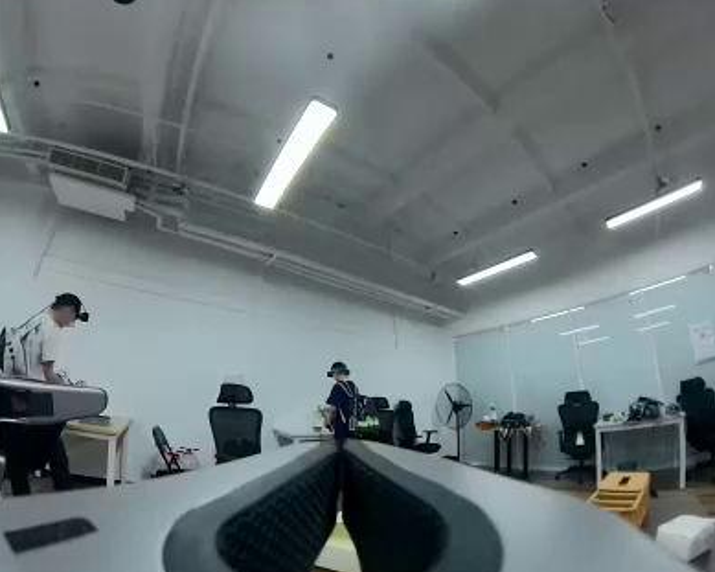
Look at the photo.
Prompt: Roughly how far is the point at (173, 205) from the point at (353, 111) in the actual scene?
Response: Roughly 2.15 m

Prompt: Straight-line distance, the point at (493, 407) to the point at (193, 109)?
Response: Roughly 5.53 m

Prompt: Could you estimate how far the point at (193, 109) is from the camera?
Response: Roughly 2.30 m

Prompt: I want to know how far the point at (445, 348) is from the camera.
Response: Roughly 5.31 m

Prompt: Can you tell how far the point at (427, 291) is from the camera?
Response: Roughly 5.26 m

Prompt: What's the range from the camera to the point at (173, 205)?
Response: Roughly 2.64 m

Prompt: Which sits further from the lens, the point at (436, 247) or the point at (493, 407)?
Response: The point at (436, 247)

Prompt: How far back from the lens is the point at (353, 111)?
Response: Roughly 2.59 m

